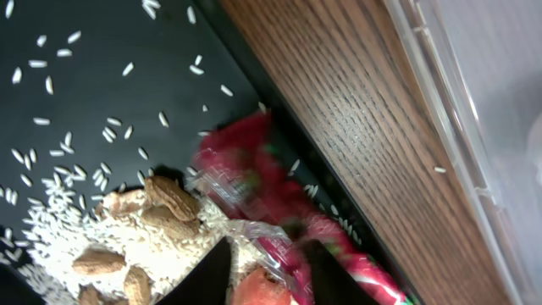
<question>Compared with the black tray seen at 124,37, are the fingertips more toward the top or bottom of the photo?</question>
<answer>bottom</answer>
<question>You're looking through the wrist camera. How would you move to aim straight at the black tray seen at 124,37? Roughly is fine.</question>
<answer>left by 6 cm; up by 7 cm</answer>
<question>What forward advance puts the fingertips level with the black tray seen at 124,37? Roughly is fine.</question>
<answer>around 6 cm</answer>
